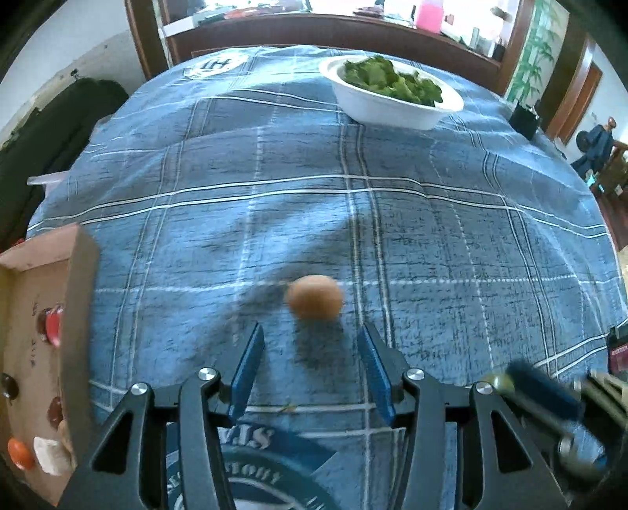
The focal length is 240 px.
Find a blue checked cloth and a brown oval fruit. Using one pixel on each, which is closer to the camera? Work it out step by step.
Blue checked cloth: at (431, 243), depth ≈ 15.2 cm
Brown oval fruit: at (314, 295), depth ≈ 11.5 cm
Compare the depths: 11.5 < 15.2
Closer: brown oval fruit
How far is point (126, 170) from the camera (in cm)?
18.0
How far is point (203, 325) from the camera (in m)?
0.126
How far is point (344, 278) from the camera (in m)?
0.140
